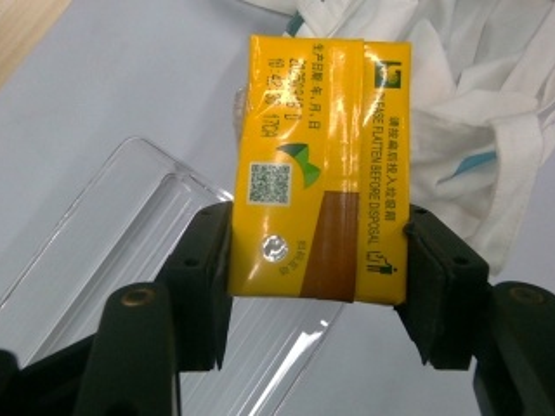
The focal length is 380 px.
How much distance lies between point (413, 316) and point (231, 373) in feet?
0.729

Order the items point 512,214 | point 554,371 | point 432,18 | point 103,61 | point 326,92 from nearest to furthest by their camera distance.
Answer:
point 554,371 < point 326,92 < point 512,214 < point 432,18 < point 103,61

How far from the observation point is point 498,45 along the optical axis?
282mm

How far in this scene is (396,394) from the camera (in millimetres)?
279

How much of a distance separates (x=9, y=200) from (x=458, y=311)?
0.324 metres

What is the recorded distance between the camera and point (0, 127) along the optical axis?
29.5 cm

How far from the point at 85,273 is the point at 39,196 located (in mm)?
71

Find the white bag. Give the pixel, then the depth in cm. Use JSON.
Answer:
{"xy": [496, 104], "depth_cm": 23.4}

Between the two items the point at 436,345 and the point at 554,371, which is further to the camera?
the point at 436,345

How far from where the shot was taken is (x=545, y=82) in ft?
0.797

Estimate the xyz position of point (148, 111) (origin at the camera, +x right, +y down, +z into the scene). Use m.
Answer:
(-0.104, -0.078, 0.302)

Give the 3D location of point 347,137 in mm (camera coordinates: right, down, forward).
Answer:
(17, -17, 93)

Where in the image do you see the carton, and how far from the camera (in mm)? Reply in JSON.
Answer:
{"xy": [319, 163], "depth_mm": 93}

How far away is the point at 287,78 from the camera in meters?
0.096

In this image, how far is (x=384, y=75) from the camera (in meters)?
0.096

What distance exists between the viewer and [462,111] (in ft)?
0.761

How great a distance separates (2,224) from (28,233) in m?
0.021

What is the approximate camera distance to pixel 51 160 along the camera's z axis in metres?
0.293

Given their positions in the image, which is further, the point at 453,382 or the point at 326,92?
the point at 453,382

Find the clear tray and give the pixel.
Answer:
[124, 252]
